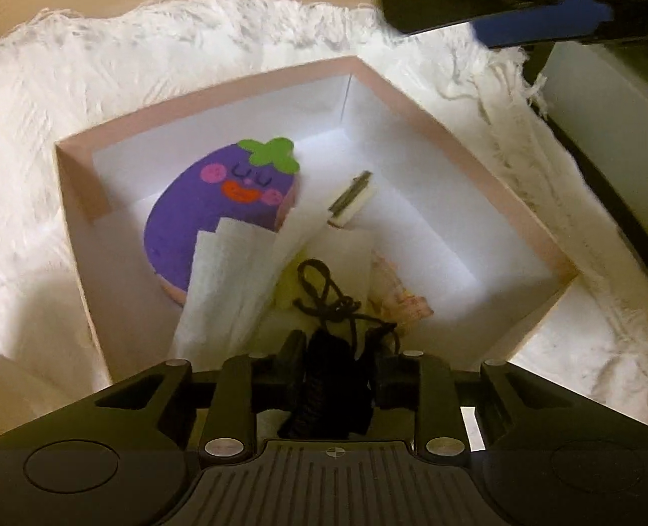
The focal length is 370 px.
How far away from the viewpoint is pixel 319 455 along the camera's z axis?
0.06 metres

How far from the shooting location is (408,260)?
8.74 inches

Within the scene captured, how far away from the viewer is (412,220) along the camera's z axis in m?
0.24

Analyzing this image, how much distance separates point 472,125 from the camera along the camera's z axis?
321mm

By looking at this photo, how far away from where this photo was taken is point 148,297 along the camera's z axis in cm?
18.8

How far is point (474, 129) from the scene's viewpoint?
31.7 cm

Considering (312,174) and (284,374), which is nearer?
(284,374)

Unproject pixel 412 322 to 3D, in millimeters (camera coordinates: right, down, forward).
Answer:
(48, 33, 200)

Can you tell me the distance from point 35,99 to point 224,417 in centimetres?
24.2

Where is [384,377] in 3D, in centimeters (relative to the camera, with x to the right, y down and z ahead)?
(1.6, 3.2, 9.9)

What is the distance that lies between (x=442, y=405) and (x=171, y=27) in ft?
0.95

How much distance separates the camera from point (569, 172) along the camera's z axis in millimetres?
297

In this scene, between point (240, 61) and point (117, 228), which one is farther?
point (240, 61)

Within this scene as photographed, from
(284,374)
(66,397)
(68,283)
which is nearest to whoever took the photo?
(284,374)

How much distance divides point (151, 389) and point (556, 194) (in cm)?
33.5

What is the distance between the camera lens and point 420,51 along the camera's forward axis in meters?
0.30

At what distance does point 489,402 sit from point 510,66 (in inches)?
14.63
